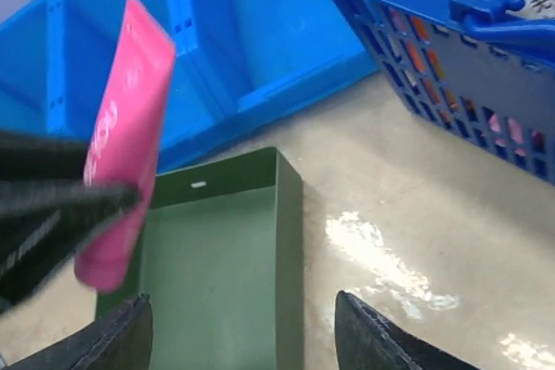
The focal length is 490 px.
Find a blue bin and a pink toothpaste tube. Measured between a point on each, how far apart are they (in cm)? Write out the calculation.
Blue bin: pixel (265, 45), depth ~ 51.8 cm
Pink toothpaste tube: pixel (126, 139), depth ~ 20.6 cm
Gap across the image ~ 18.0 cm
Depth gap = 51.8 - 20.6 = 31.2 cm
Straight-line distance = sqrt(gap across the image**2 + depth gap**2) = sqrt(18.0**2 + 31.2**2) = 36.0 cm
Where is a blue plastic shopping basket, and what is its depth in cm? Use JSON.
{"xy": [538, 91], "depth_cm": 23.8}
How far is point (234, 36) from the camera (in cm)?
51.7
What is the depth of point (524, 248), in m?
0.35
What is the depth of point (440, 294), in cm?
36.8
